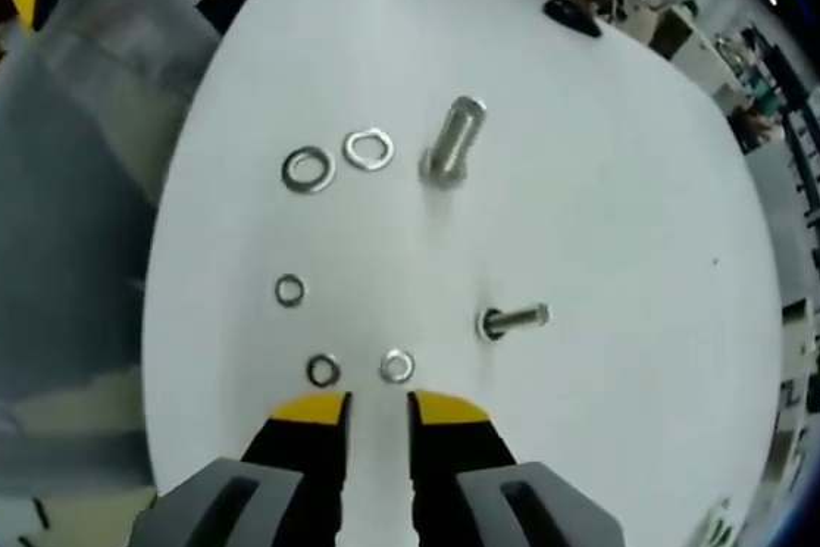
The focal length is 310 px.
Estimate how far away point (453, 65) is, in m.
0.24
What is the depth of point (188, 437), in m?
0.14
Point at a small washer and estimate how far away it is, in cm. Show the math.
Location: (351, 155)
Opposite edges: (343, 149), (394, 149)
Size in the image = 394 - 343 = 51 px
Physical size ≈ 3.5 cm
Depth = focal length × physical size / size in the image = 310 × 3.5 / 51 = 21.3 cm
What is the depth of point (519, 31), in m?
0.27
